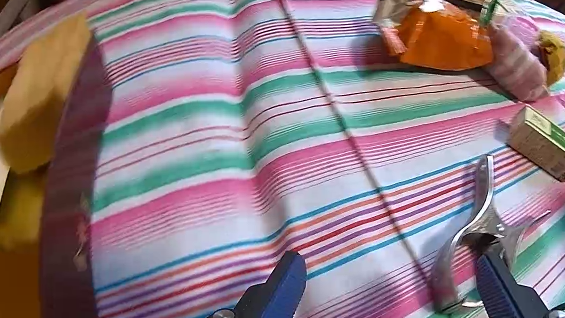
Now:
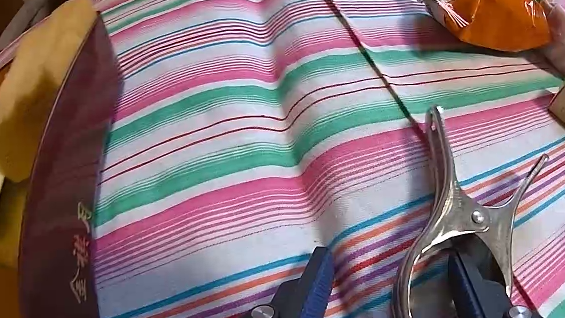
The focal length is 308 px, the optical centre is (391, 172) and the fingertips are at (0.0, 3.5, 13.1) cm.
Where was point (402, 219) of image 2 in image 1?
[331, 214]
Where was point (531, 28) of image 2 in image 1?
[473, 50]
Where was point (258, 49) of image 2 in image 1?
[227, 66]
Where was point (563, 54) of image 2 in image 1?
[505, 73]
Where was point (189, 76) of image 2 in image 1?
[169, 88]
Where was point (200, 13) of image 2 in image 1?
[180, 28]
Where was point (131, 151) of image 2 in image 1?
[121, 152]
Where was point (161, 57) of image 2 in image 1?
[146, 70]
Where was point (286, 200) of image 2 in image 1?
[243, 197]
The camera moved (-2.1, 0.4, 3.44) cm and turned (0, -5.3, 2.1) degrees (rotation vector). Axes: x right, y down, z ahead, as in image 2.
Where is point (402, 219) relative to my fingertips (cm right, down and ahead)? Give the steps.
Same point in image 1: (331, 214)
Lens distortion: small
With the camera's turn undone = (331, 214) rotated by (0, 5.3, -2.1) degrees = (362, 215)
Shift in x = 362 - 402 = -40 px
Pixels from centre = 362 - 391 = -29 px
Depth = (focal length · move right - pixels from centre · move ahead) / shift = (308 · (-2.1) - (-29) · 3.44) / (-40) = (-646.8 - (-99.76)) / (-40) = -547.04 / (-40) = 13.7 cm
Right of the camera = (x - centre x) · depth / focal length = (402 - 391) · 13.7 / 308 = 0.5 cm
Down from the camera = (y - centre y) · depth / focal length = (219 - 172) · 13.7 / 308 = 2.1 cm
Offset = (right, down, depth) - fingertips = (0.5, 2.1, 13.7) - (0.0, 3.5, 13.1) = (0.5, -1.4, 0.6) cm
If I closed now, would that point be between the fingertips? maybe
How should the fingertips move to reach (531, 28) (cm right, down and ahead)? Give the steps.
Same point in image 1: (473, 50)
Lens distortion: too large to triangulate
Depth ≈ 20.8 cm
Right of the camera ≈ 11.2 cm
Down from the camera ≈ -11.5 cm
Offset = (right, down, depth) - fingertips = (11.2, -11.5, 20.8) - (0.0, 3.5, 13.1) = (11.2, -15.0, 7.7) cm
If I closed now, would that point be between the fingertips? no
